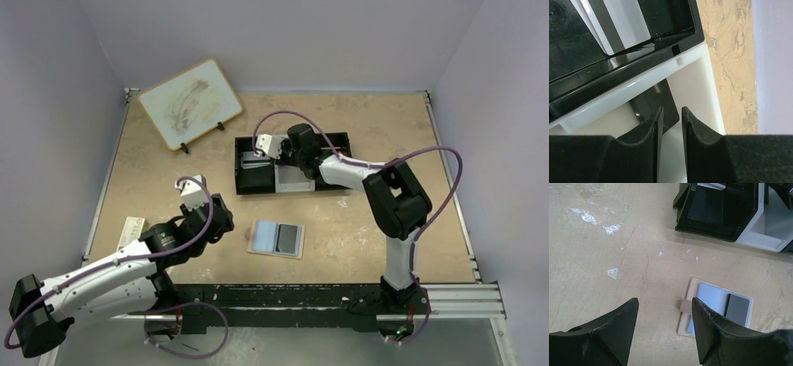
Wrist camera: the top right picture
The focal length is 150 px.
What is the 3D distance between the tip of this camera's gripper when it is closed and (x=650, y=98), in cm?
4.6

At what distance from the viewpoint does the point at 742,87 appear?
343 millimetres

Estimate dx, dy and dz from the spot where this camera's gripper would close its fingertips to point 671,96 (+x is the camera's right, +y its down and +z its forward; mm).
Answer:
(-2, -12, 54)

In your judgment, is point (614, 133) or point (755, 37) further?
point (755, 37)

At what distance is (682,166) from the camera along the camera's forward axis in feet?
0.52

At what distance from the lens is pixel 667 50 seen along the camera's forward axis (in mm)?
108

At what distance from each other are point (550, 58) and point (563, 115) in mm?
81

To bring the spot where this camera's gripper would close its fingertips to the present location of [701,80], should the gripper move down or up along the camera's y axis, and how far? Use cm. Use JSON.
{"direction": "up", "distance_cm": 2.8}

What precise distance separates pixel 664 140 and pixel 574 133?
134 mm

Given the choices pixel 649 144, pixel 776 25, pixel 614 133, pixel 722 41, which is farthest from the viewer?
pixel 776 25

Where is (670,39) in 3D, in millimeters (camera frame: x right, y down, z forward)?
(-2, -47, 131)

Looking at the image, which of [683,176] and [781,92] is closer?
[683,176]

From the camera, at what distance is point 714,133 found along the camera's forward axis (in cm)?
8.1

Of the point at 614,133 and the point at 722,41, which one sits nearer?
the point at 614,133

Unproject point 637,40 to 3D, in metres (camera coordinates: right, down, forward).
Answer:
(-0.039, -0.058, 0.162)

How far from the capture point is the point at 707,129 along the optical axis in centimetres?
8.9

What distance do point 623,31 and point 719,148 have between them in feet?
0.49

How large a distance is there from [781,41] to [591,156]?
0.41 m

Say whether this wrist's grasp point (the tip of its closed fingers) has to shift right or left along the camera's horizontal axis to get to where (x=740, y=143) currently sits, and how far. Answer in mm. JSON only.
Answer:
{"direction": "right", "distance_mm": 16}

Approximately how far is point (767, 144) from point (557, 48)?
0.16 m

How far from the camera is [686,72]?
156mm

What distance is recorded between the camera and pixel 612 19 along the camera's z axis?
5.65 inches

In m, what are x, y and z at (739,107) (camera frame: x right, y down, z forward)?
(0.155, 0.034, 0.350)

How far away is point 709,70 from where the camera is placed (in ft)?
0.46

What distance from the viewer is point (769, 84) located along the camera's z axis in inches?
15.32

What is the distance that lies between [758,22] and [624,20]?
318 mm

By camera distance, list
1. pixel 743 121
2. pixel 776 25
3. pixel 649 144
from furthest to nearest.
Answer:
pixel 743 121
pixel 776 25
pixel 649 144
